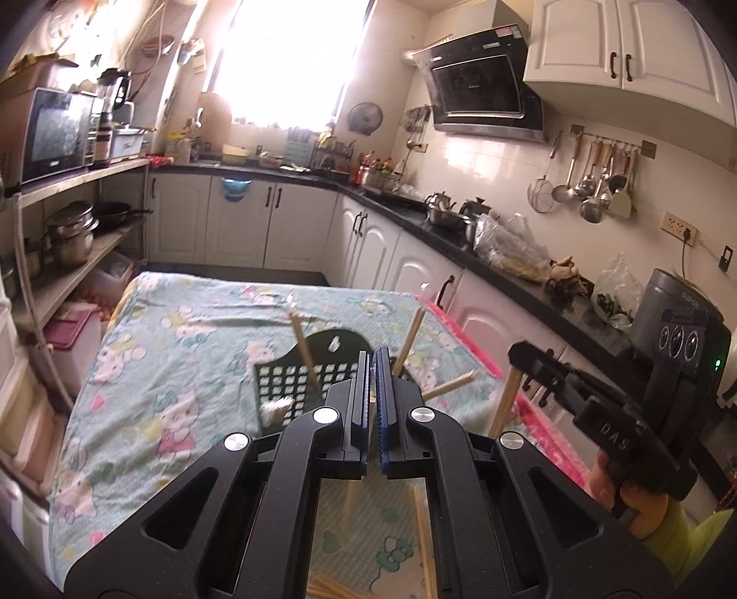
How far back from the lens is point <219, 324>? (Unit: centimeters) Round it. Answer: 48
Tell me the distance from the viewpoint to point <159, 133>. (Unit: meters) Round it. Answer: 1.34
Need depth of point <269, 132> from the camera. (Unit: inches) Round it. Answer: 73
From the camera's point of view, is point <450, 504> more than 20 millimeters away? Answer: Yes
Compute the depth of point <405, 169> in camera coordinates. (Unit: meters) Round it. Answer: 2.07
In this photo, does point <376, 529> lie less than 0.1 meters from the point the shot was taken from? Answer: No
